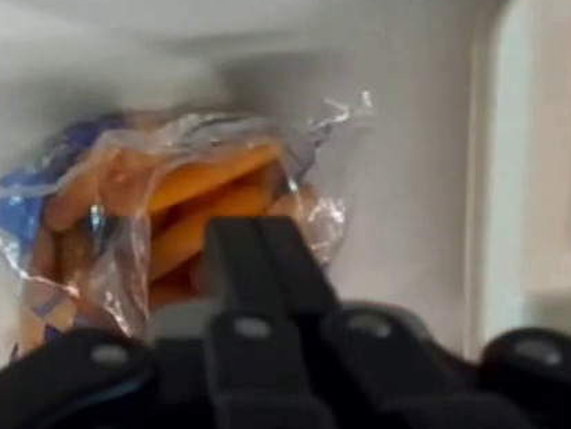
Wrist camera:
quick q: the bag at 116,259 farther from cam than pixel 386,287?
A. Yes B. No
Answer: B
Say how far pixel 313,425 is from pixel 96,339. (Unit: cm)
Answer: 3.0 cm
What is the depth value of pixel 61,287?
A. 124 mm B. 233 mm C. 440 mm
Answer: B
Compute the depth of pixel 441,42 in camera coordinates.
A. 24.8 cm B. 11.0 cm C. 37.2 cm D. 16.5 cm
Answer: A
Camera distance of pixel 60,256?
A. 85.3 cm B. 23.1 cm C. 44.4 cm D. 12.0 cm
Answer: B
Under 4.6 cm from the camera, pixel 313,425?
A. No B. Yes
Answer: A
